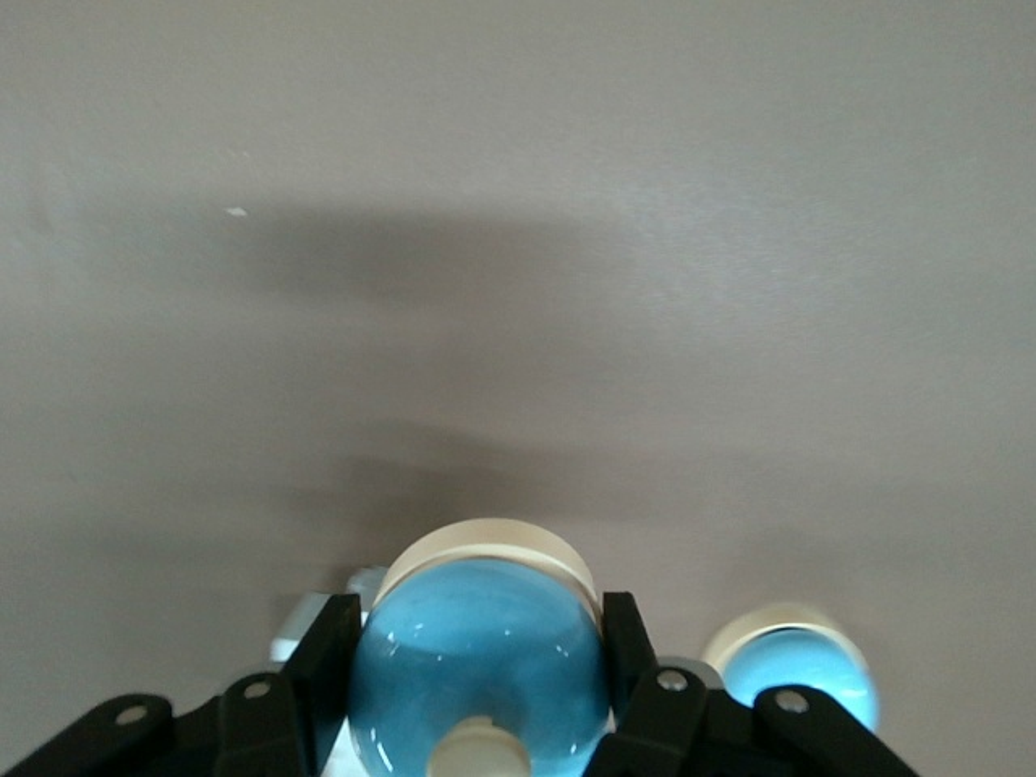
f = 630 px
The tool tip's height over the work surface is 9.1 centimetres.
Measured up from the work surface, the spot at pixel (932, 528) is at 0.0 centimetres.
